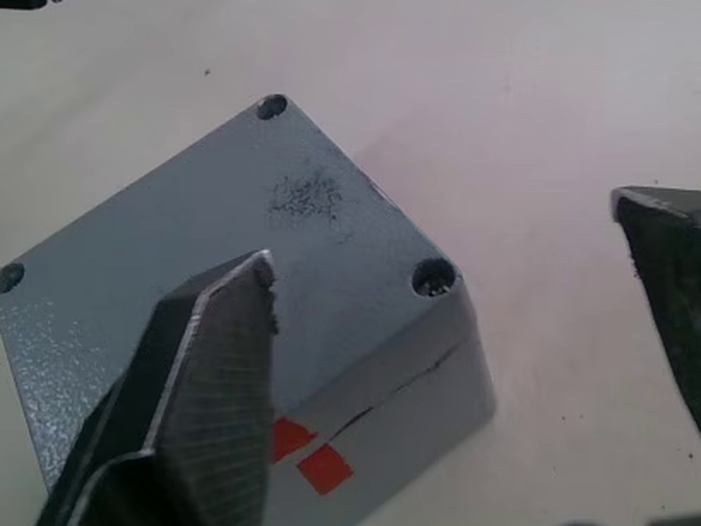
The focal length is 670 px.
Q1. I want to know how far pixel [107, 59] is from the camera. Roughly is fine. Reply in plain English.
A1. Pixel [107, 59] sits 0.27 m from the camera.

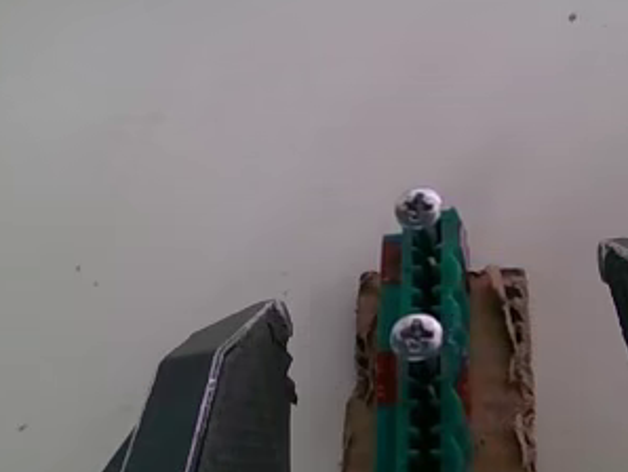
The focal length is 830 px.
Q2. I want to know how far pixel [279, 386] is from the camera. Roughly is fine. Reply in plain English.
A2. Pixel [279, 386] sits 0.11 m from the camera.

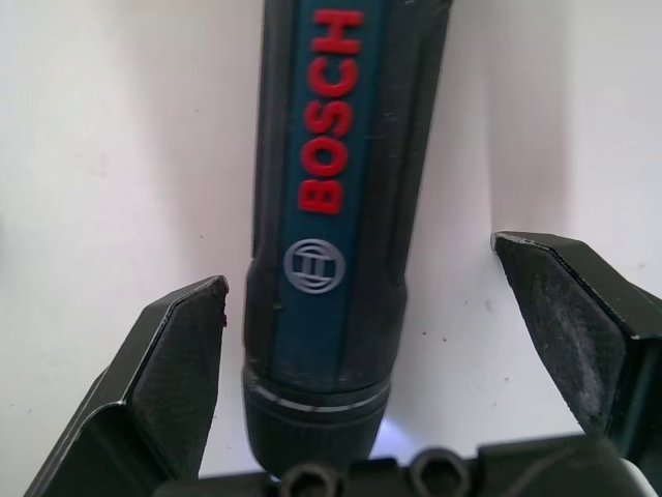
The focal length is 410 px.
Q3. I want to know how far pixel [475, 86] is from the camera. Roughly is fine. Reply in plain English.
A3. Pixel [475, 86] sits 0.09 m from the camera.

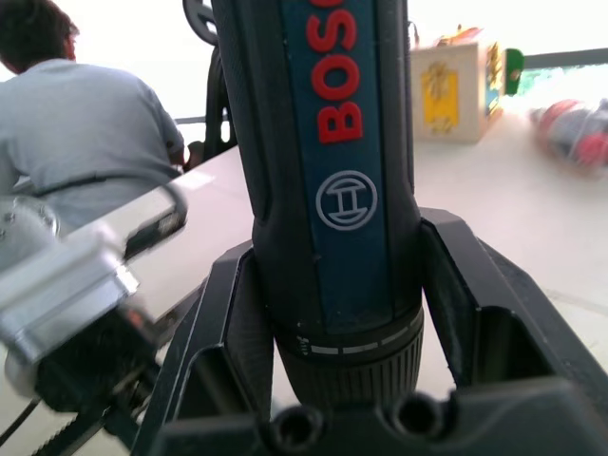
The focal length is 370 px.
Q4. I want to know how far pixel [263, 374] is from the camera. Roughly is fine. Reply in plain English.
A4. Pixel [263, 374] sits 0.08 m from the camera.

